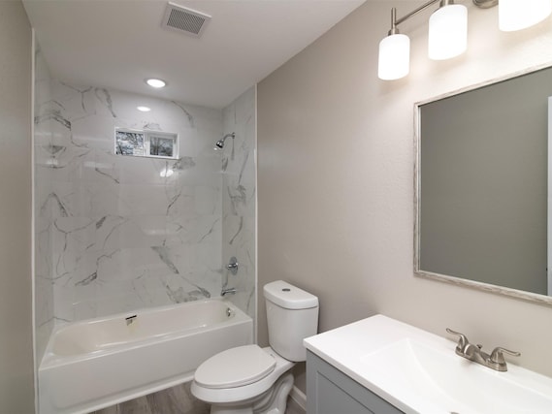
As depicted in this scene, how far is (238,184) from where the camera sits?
2754mm

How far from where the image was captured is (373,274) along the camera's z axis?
140cm

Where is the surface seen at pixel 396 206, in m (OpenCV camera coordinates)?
(0.58, 0.00, 1.29)

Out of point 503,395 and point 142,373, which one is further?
point 142,373

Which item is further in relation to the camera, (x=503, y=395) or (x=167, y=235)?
(x=167, y=235)

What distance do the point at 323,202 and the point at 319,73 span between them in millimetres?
829

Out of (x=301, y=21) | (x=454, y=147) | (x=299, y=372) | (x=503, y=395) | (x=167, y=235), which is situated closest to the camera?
(x=503, y=395)

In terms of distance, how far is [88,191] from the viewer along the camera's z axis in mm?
2466

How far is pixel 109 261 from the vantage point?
255cm

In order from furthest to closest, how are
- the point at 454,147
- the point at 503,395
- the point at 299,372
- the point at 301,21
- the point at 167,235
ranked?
the point at 167,235 → the point at 299,372 → the point at 301,21 → the point at 454,147 → the point at 503,395

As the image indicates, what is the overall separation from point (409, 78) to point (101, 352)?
8.60 feet

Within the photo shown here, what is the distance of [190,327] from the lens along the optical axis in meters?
2.83

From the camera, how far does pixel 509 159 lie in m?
0.96

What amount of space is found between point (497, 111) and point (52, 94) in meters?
3.11

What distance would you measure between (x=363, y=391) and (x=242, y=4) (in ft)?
6.00

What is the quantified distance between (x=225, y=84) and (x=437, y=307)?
7.55ft

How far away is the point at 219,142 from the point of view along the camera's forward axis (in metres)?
2.90

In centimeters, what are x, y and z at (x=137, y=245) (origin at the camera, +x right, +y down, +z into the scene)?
(-140, 39, 267)

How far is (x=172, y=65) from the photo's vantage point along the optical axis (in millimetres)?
2052

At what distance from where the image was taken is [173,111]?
111 inches

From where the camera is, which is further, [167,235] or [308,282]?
[167,235]

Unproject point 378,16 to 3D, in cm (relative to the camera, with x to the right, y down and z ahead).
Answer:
(52, -96, 134)

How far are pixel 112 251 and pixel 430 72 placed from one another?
284cm
